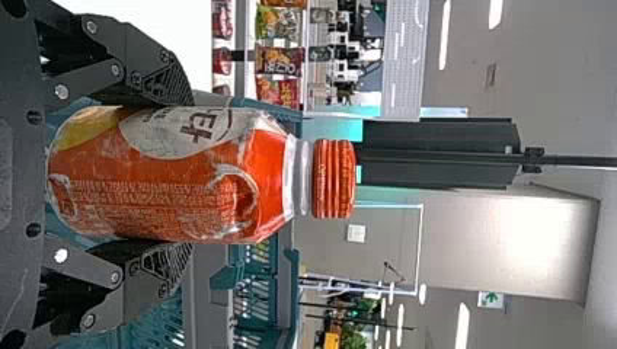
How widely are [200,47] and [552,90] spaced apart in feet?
10.112

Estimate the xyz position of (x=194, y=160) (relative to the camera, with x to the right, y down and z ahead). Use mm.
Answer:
(-44, -5, 120)

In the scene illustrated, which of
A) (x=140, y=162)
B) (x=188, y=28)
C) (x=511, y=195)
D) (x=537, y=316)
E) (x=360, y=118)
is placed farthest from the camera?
(x=537, y=316)

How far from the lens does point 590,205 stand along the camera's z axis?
2021 millimetres

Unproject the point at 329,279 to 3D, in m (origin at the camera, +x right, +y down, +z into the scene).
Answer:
(0.148, 0.754, 2.223)

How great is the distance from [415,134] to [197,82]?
1.107m

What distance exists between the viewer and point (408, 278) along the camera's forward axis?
2.261 meters

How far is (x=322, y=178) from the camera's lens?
0.436ft

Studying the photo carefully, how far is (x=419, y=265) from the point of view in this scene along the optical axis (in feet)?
7.359

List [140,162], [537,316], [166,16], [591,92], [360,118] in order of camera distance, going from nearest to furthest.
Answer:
1. [140,162]
2. [166,16]
3. [360,118]
4. [591,92]
5. [537,316]

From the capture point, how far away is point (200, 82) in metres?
0.694

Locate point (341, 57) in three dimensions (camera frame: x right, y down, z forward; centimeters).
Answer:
(74.6, -265.6, 720.7)

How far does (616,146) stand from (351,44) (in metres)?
5.905

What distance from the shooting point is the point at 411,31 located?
4.980 feet

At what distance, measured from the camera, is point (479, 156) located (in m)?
1.380

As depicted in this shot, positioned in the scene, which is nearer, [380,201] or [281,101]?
[281,101]

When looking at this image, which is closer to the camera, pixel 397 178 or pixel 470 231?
pixel 397 178

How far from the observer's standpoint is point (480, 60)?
3896 mm

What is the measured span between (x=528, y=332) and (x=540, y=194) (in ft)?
4.540

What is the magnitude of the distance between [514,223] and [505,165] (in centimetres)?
94.4

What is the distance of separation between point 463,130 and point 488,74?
110.03 inches

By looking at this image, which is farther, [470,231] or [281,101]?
[470,231]

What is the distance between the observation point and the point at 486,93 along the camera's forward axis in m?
3.689
